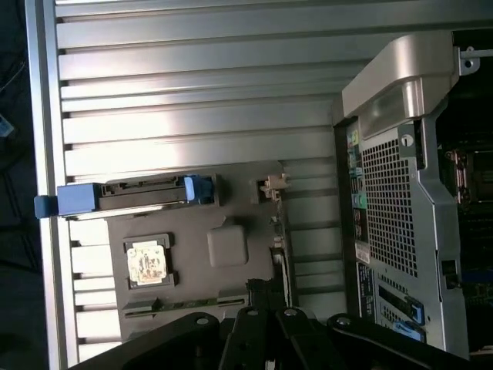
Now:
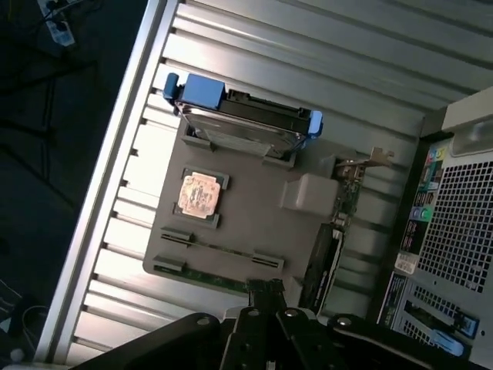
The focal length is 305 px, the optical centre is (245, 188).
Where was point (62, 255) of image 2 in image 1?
hidden
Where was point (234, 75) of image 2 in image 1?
[138, 134]
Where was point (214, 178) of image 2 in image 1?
[155, 241]
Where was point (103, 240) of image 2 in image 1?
[78, 336]
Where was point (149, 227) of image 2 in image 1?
[116, 308]
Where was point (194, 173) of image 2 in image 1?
[134, 244]
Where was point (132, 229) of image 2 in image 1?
[101, 316]
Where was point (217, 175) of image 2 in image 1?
[157, 237]
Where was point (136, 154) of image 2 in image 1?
[78, 244]
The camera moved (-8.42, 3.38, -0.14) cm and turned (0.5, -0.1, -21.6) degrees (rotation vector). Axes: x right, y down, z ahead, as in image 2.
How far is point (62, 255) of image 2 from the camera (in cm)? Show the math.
Match in image 1: hidden, so can't triangulate
Depth ≈ 114.9 cm
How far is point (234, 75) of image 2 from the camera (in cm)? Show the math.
Match in image 1: (138, 134)
Lens distortion: small
Without the rotation = (138, 134) rotated by (-0.5, 0.1, 21.6) degrees = (166, 101)
Shift in x = 166 - 234 = -68 px
Pixels from centre = 166 - 245 = -79 px
Depth = (focal length × move right - pixels from centre × move ahead) / shift = (305 × (-8.42) - (-79) × (-0.14)) / (-68) = (-2568.1 - 11.06) / (-68) = -2579.16 / (-68) = 37.9 cm
